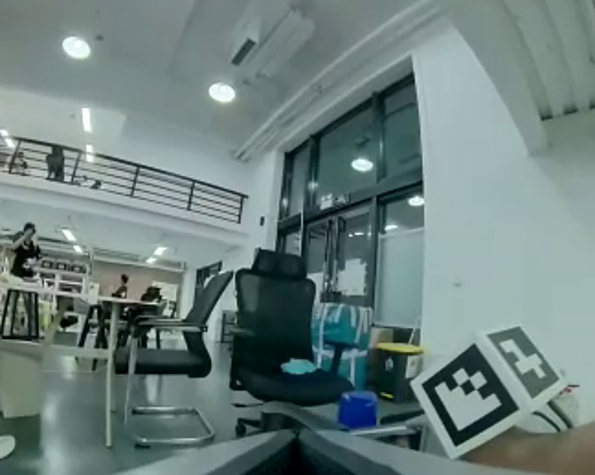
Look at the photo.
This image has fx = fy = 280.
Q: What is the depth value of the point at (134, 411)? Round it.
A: 1.32 metres
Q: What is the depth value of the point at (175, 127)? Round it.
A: 5.88 metres
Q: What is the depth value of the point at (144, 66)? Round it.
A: 4.73 metres
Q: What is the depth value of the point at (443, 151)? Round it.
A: 2.92 metres
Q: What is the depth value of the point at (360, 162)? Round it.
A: 4.49 metres
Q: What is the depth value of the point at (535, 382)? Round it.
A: 0.13 metres
